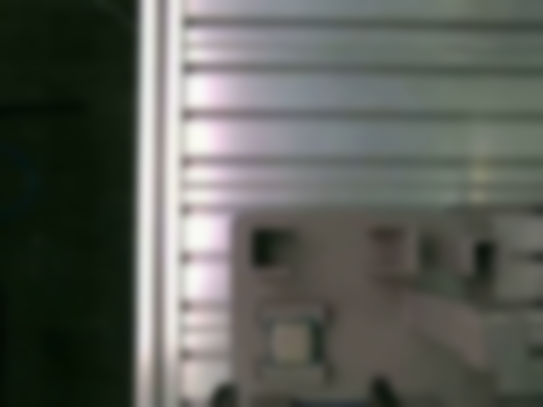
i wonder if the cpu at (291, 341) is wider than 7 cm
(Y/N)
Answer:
N
